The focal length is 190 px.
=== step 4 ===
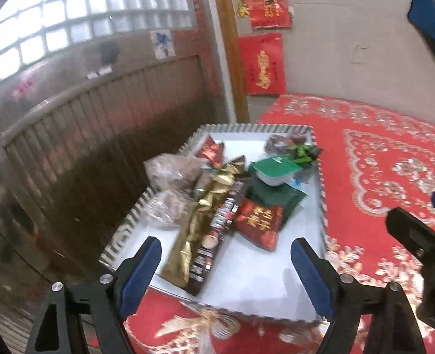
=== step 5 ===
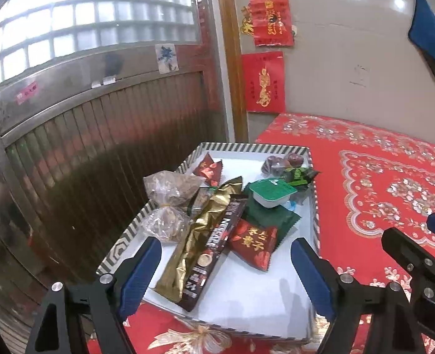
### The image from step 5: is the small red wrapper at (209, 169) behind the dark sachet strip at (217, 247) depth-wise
Yes.

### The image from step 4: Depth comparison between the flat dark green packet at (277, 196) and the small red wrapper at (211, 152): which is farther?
The small red wrapper.

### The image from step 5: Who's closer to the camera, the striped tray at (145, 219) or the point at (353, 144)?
The striped tray at (145, 219).

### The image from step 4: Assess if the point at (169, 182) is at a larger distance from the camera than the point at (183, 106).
No.

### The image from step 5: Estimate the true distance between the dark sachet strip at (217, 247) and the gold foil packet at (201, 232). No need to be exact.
3 cm.

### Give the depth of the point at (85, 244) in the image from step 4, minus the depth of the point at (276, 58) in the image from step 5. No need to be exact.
-30 cm.

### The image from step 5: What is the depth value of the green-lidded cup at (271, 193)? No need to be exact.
23 cm.

